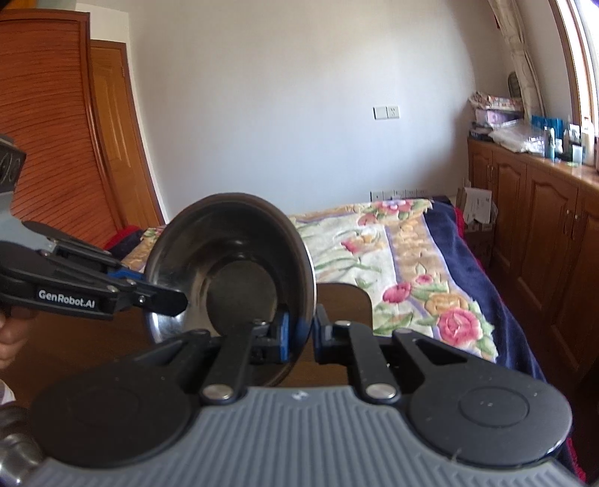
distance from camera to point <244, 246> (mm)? 164 mm
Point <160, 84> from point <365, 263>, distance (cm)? 207.2 cm
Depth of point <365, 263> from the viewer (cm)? 81.8 cm
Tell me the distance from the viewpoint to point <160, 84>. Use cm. 170.4 cm
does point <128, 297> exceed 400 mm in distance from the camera no
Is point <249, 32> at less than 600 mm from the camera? no
